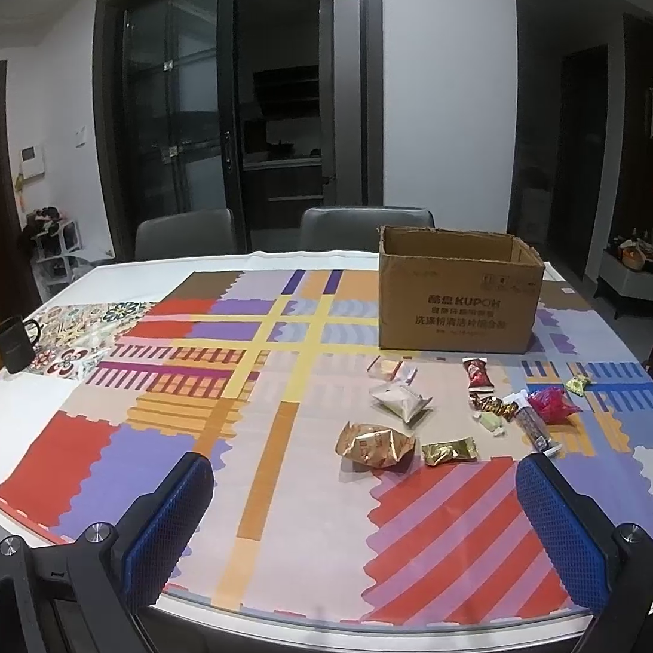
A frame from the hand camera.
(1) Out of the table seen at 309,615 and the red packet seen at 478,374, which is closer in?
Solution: The table.
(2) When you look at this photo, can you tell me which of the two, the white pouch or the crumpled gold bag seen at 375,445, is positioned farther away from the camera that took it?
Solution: The white pouch.
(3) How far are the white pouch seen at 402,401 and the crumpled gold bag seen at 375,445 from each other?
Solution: About 0.081m.
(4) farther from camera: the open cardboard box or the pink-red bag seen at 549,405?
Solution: The open cardboard box.
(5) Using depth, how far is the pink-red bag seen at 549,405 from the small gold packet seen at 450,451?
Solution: About 0.138m.
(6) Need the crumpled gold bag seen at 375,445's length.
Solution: About 0.069m.
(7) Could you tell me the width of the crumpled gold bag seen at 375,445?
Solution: About 0.046m.
